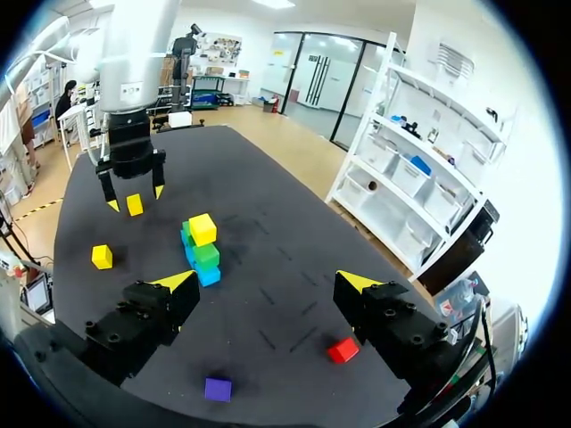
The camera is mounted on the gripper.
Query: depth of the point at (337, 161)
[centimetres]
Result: About 270.0 centimetres from the camera.
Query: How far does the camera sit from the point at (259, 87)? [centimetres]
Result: Depth: 391.7 centimetres.
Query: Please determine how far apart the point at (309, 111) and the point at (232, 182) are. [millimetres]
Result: Straight line: 3605 millimetres.
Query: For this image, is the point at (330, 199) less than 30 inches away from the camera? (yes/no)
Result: No.
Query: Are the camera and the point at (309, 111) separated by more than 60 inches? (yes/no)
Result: Yes.
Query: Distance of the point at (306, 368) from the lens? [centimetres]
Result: About 19.6 centimetres from the camera.
